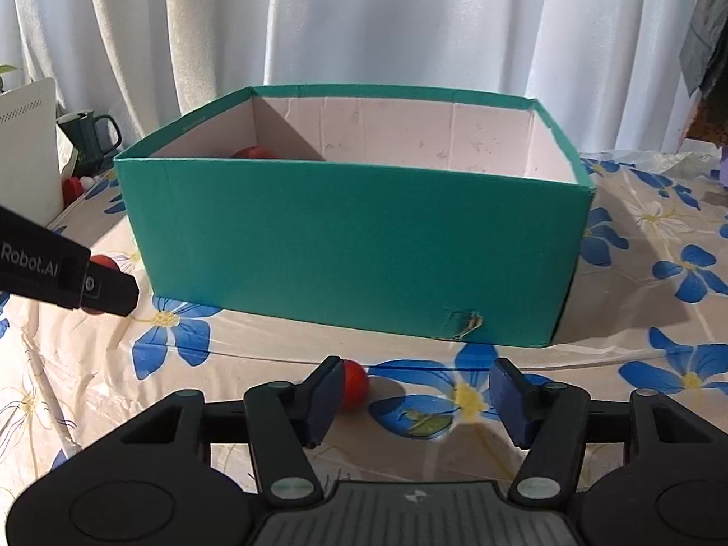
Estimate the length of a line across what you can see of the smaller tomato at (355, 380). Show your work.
True size ≈ 2.3 cm
Opposite edges: (354, 408), (356, 362)
Size in the image = √((356 − 354)² + (408 − 362)²) = 46 px
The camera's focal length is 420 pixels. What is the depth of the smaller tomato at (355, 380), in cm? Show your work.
Distance from the camera = focal length × true size ÷ size in the image = 420 × 2.3 ÷ 46 = 21.0 cm
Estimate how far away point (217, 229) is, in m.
0.223
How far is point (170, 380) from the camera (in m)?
0.208
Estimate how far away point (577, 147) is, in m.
0.549
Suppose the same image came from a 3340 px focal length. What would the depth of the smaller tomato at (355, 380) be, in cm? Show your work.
Distance from the camera = focal length × true size ÷ size in the image = 3340 × 2.3 ÷ 46 = 167.0 cm
